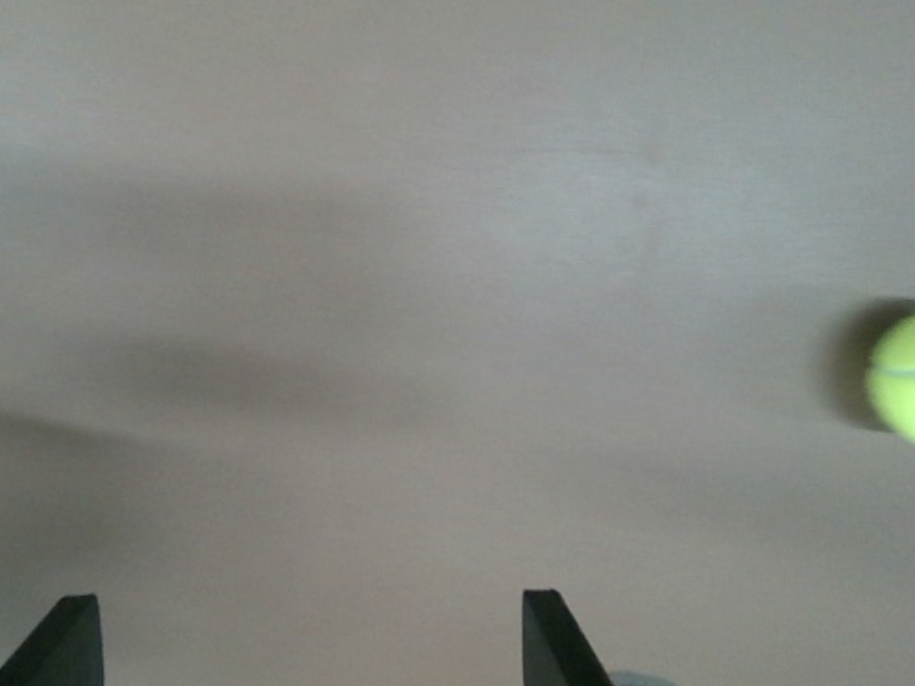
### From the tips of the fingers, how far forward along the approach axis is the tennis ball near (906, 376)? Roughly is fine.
Approx. 16 cm.

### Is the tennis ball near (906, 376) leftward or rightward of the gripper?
Right.

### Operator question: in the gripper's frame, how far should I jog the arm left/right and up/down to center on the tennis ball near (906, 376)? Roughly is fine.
26 cm to the right and 3 cm up.

